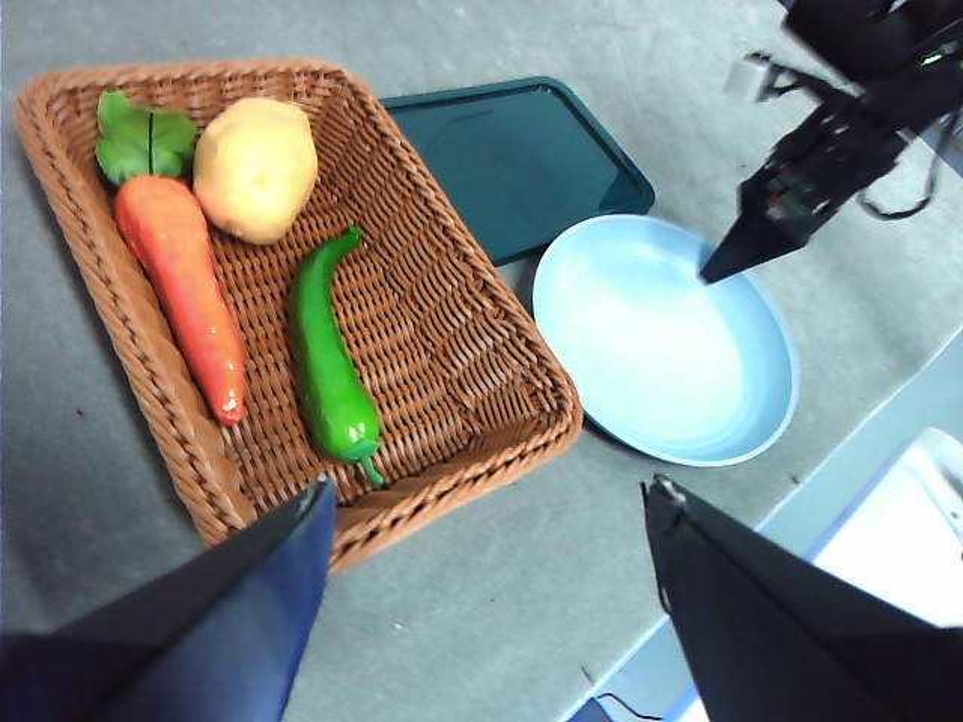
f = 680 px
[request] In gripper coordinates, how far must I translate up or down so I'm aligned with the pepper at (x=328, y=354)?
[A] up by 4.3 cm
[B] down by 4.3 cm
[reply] [B]
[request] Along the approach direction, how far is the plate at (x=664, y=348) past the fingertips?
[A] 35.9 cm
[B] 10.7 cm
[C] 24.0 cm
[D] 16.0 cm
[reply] [A]
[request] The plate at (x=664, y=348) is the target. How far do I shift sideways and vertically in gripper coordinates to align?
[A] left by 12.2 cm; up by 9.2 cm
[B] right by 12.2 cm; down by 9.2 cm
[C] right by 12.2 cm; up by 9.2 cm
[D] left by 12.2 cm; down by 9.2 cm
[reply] [B]
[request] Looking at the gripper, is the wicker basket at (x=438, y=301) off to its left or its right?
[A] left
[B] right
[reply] [A]
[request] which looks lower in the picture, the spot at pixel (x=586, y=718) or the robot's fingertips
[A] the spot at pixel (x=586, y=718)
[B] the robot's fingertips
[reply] [A]
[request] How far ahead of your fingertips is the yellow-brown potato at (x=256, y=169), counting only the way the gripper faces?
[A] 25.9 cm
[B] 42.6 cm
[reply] [A]
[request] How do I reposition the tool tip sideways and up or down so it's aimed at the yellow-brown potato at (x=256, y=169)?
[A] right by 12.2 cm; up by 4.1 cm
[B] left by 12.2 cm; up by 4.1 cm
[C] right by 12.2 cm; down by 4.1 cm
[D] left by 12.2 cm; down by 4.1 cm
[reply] [B]
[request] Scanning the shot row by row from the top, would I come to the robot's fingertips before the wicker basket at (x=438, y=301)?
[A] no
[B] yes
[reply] [A]
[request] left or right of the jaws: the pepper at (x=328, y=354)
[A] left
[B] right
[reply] [A]
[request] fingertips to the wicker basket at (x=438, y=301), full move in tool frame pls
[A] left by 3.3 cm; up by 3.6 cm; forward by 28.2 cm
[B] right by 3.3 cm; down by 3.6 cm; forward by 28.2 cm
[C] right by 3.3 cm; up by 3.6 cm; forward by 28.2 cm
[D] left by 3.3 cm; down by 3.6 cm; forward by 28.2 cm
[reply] [D]
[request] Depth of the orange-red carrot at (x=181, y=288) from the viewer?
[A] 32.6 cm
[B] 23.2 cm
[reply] [A]
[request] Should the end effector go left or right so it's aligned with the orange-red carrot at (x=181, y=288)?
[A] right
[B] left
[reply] [B]
